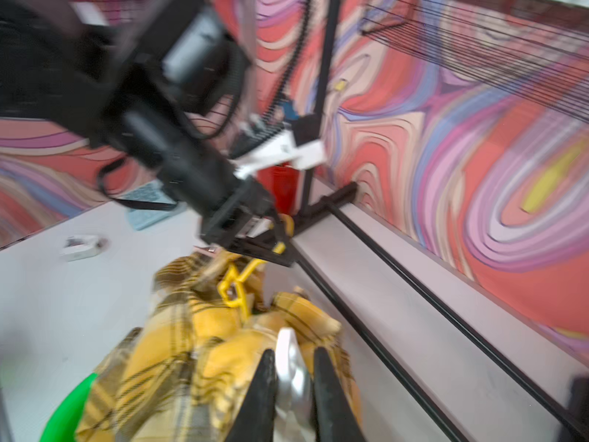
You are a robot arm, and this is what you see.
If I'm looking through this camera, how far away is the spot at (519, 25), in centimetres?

36.0cm, roughly.

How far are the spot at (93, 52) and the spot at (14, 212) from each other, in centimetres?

Roughly 60.3cm in a straight line.

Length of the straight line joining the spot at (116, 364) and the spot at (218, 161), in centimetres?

They're about 22.2cm apart.

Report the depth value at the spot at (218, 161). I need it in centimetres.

22.4cm or so.

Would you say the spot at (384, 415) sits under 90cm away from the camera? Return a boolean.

true

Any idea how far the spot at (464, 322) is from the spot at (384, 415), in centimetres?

About 21.8cm, straight-line.

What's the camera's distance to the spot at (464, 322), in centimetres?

The camera is 45.4cm from the spot at (464, 322).

